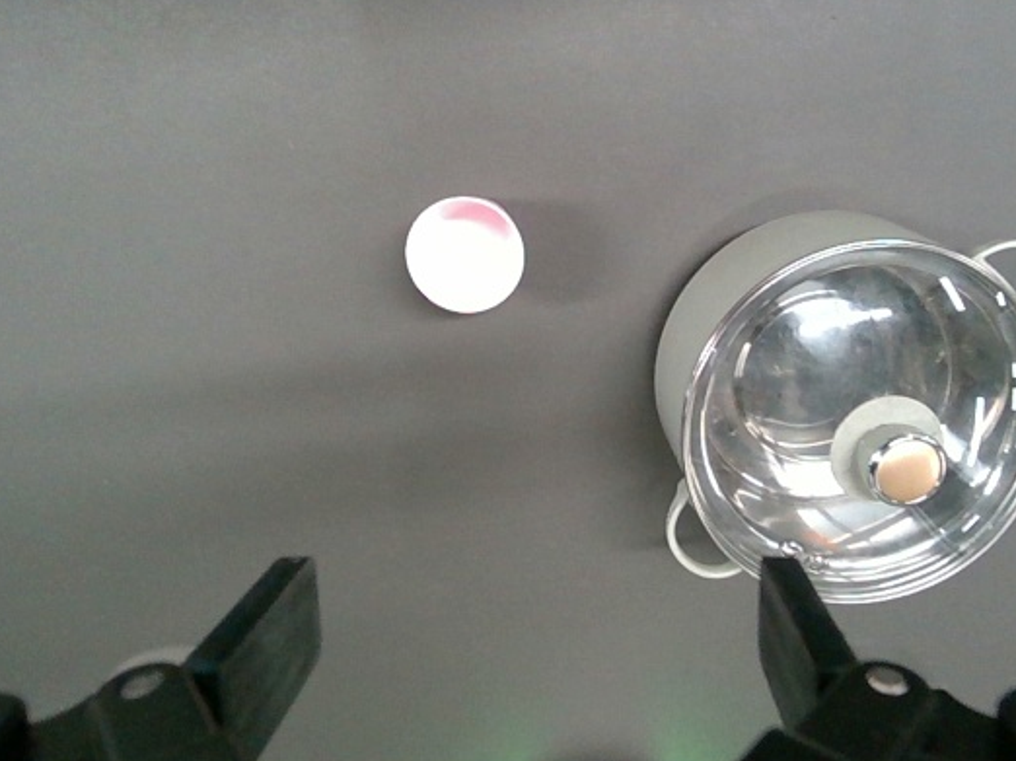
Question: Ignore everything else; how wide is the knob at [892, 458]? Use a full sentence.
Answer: A gripper closing on the knob at [892, 458] needs an opening of about 3.7 cm.

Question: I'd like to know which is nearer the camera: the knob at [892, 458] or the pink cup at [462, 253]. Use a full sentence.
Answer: Between the knob at [892, 458] and the pink cup at [462, 253], the lens is nearest to the knob.

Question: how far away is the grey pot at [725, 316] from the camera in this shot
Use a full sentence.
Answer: The distance between the lens and the grey pot at [725, 316] is 46.3 cm.

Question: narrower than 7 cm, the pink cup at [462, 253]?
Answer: Nope

